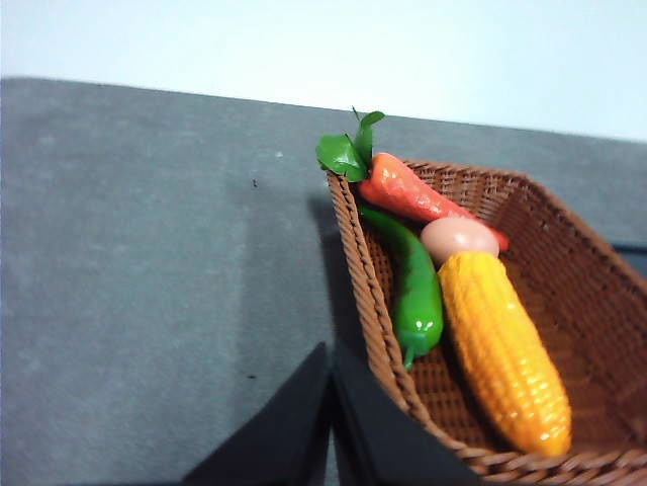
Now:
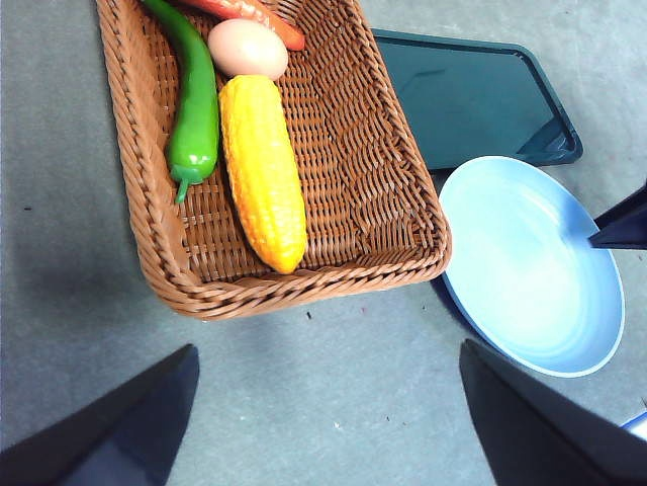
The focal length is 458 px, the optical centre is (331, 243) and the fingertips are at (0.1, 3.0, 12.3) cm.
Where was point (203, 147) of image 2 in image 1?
[429, 313]
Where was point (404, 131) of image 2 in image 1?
out of view
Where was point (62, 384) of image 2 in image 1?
out of view
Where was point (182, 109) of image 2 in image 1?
[404, 283]
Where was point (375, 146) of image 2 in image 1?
[625, 323]
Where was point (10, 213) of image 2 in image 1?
[236, 380]
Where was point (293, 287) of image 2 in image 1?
[582, 463]
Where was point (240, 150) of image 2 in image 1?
[470, 314]
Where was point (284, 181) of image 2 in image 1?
[530, 344]
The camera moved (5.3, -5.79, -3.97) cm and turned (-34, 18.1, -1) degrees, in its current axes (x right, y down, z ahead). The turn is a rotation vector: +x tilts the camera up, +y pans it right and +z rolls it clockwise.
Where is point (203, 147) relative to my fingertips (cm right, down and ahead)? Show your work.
Same point in image 1: (429, 313)
Lens distortion: small
Corrected for the turn = (429, 313) rotated by (34, -18.1, 1) degrees = (282, 26)
Parallax in y = 26 − 147 = -121 px
Pixels from centre = 26 − 243 = -217 px
Depth = (focal length × move down − pixels from centre × move ahead) ÷ parallax = (458 × (-5.79) − (-217) × (-3.97)) ÷ (-121) = (-2651.82 − 861.49) ÷ (-121) = -3513.31 ÷ (-121) = 29.0 cm
Right of the camera = (x − centre x) × depth ÷ focal length = (203 − 331) × 29.0 ÷ 458 = -8.1 cm
Down from the camera = (y − centre y) × depth ÷ focal length = (147 − 243) × 29.0 ÷ 458 = -6.1 cm
Offset = (right, down, depth) − fingertips = (-8.1, -6.1, 29.0) − (0.1, 3.0, 12.3) = (-8.2, -9.1, 16.7) cm
Between the fingers? no
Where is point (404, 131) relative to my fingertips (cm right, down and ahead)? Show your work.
Same point in image 1: out of view, so can't triangulate
Estimated depth ≈ 33.5 cm
Right of the camera = (x − centre x) × depth ÷ focal length = (404 − 331) × 33.5 ÷ 458 = 5.3 cm
Down from the camera = (y − centre y) × depth ÷ focal length = (131 − 243) × 33.5 ÷ 458 = -8.2 cm
Offset = (right, down, depth) − fingertips = (5.3, -8.2, 33.5) − (0.1, 3.0, 12.3) = (5.2, -11.2, 21.2) cm
Between the fingers? no
